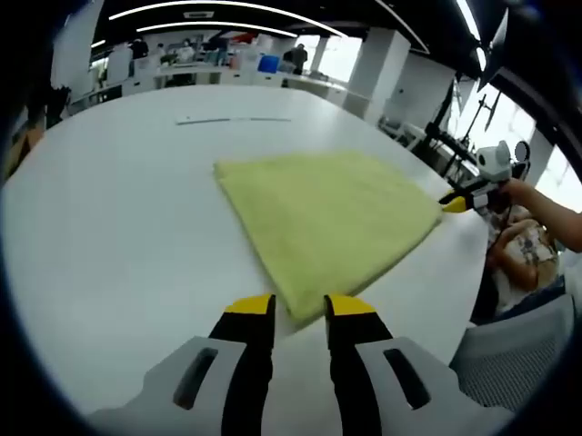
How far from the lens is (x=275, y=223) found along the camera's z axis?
0.194 m

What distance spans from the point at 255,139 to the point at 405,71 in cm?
512.6

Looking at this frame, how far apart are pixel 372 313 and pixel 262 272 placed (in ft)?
0.326

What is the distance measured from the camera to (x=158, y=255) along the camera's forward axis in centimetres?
13.5

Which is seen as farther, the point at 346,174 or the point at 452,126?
the point at 452,126

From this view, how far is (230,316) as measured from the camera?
80mm

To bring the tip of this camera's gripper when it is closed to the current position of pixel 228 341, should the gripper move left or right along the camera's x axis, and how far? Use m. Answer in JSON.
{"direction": "left", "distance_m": 0.025}

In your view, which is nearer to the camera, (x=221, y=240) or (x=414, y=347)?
(x=414, y=347)

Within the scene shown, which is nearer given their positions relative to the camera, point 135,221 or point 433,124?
point 135,221

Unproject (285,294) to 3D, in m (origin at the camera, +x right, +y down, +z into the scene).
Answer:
(-0.011, 0.063, 0.142)

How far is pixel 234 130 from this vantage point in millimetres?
353

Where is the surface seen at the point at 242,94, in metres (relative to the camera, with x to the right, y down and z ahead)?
(-0.228, -0.476, 0.638)

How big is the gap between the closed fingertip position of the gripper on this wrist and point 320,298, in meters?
0.034

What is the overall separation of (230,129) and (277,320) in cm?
36.2

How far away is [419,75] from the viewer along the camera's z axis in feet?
9.743

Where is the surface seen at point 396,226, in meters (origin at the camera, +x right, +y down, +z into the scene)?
(0.133, 0.017, 0.243)

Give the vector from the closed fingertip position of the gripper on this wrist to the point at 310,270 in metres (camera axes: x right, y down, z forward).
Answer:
(0.012, -0.002, 0.039)

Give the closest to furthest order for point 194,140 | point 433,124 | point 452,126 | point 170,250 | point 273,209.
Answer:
point 170,250
point 273,209
point 194,140
point 452,126
point 433,124

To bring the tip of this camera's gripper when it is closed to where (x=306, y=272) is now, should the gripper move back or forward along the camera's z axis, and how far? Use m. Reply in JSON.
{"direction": "forward", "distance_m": 0.036}

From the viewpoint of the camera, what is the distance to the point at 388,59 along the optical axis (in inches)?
107.74

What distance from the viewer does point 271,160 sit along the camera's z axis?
28.7 centimetres

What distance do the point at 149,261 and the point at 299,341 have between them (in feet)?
0.466

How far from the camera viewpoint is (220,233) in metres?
0.172

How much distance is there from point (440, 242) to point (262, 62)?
8.709 feet

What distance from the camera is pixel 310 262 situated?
0.558 ft

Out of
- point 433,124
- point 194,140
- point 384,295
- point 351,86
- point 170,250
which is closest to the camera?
point 170,250

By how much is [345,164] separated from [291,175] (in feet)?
0.412
